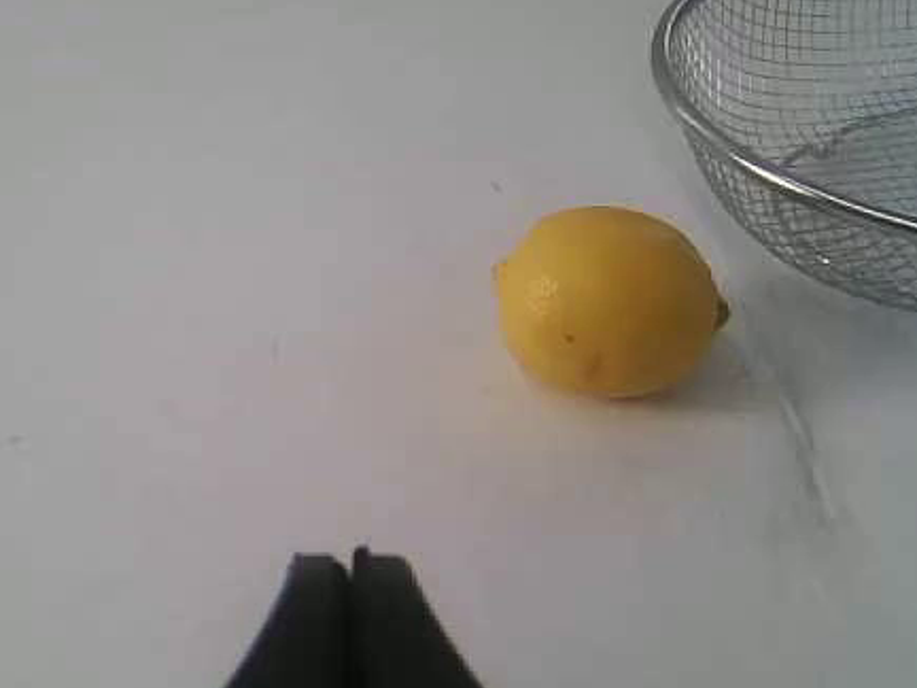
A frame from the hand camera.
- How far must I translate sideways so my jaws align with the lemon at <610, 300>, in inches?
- right: 2.8 in
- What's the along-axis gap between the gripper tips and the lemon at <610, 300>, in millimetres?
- 165 mm
